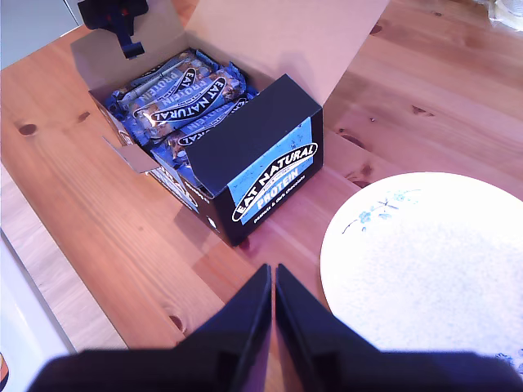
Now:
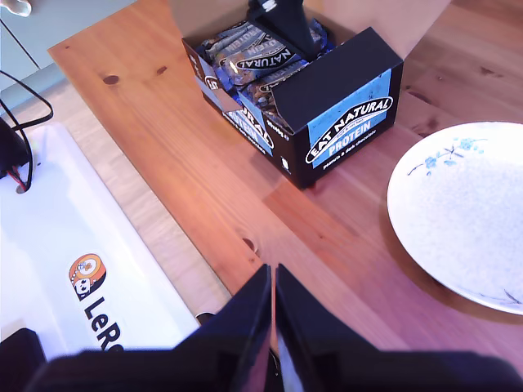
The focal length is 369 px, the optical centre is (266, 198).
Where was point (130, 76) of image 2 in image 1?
[49, 124]
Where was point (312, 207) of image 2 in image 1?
[245, 272]
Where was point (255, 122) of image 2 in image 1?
[175, 181]
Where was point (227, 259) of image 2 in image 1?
[151, 343]
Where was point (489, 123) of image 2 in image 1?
[420, 174]
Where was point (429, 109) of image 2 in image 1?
[363, 154]
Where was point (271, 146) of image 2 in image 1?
[195, 205]
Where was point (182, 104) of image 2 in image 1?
[105, 156]
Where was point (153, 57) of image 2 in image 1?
[75, 102]
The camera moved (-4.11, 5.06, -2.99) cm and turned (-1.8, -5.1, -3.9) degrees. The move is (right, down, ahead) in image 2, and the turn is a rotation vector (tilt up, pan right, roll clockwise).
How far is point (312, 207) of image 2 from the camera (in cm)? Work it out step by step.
Same point in image 1: (245, 272)
Lens distortion: small
Without the rotation = (245, 272) rotated by (1.8, 5.1, 3.9) degrees = (273, 259)
Shift in y = 259 - 207 = 52 px
Pixels from centre = 259 - 198 = 61 px
Depth = (focal length · move down - pixels from centre · move ahead) / shift = (369 · 5.06 - 61 · (-2.99)) / 52 = (1867.14 - (-182.39)) / 52 = 2049.53 / 52 = 39.4 cm
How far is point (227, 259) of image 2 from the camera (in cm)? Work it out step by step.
Same point in image 1: (151, 343)
Lens distortion: small
Without the rotation = (151, 343) rotated by (1.8, 5.1, 3.9) degrees = (178, 320)
Shift in y = 320 - 259 = 61 px
Pixels from centre = 320 - 198 = 122 px
Depth = (focal length · move down - pixels from centre · move ahead) / shift = (369 · 5.06 - 122 · (-2.99)) / 61 = (1867.14 - (-364.78)) / 61 = 2231.92 / 61 = 36.6 cm
